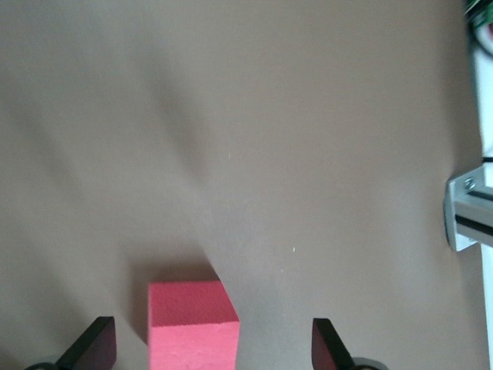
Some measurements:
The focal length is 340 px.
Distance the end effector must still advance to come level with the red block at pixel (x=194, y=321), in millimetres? 58 mm
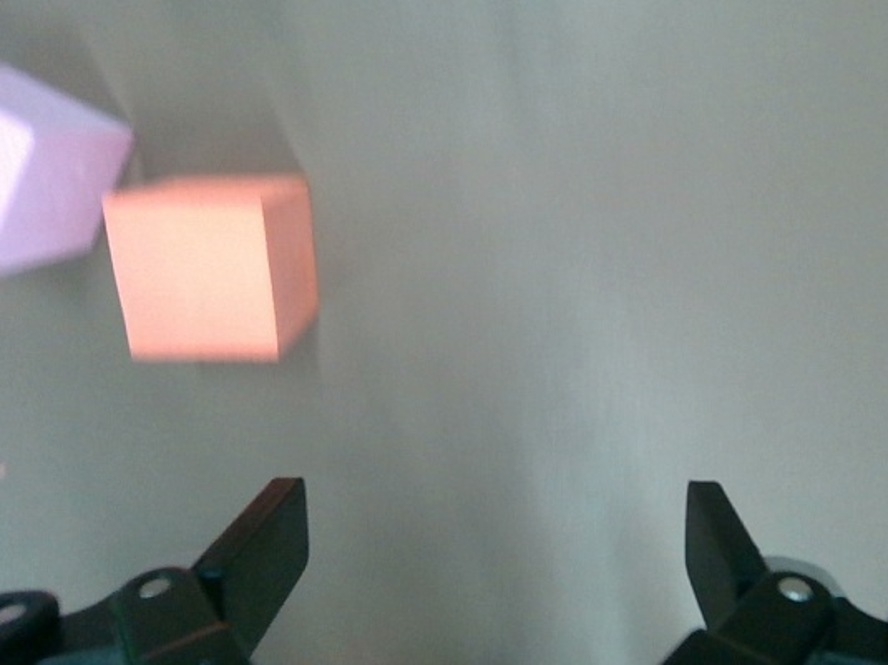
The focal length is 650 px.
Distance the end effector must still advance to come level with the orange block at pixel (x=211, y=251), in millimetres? 85 mm
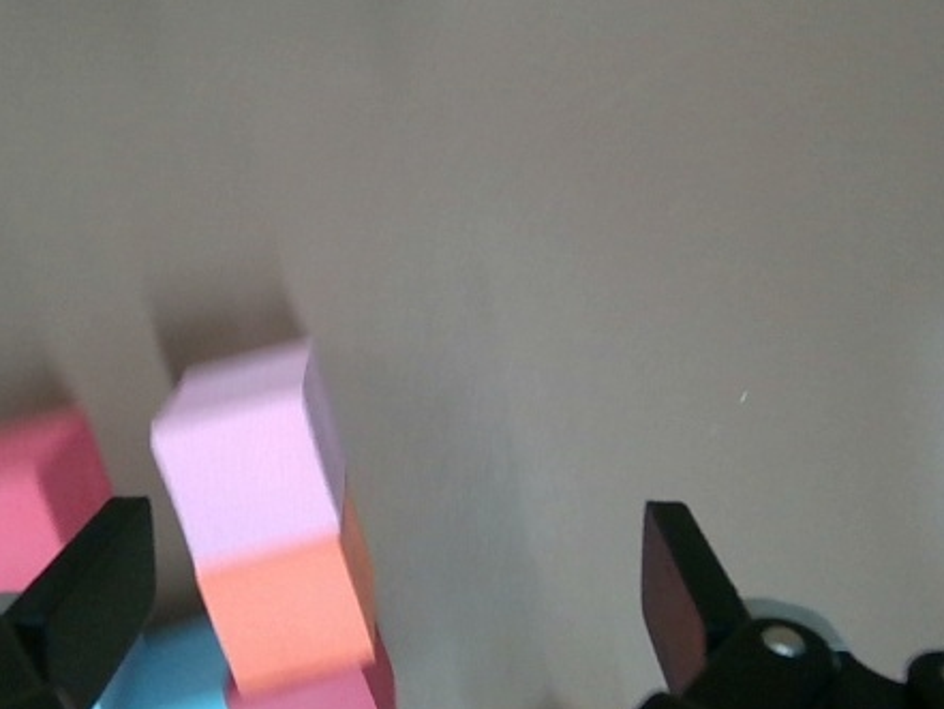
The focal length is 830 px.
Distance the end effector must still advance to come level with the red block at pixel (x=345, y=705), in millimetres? 159 mm
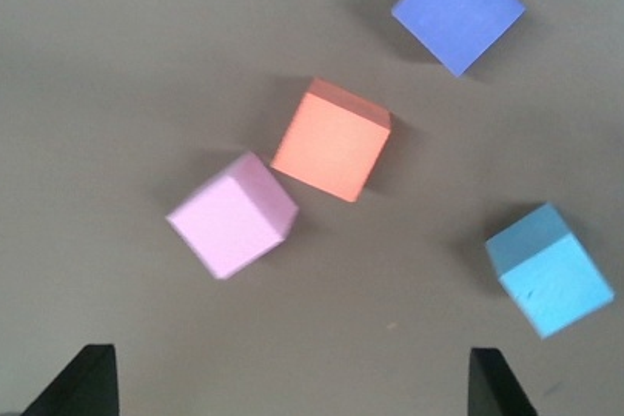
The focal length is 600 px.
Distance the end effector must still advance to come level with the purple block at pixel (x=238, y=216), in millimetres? 265 mm
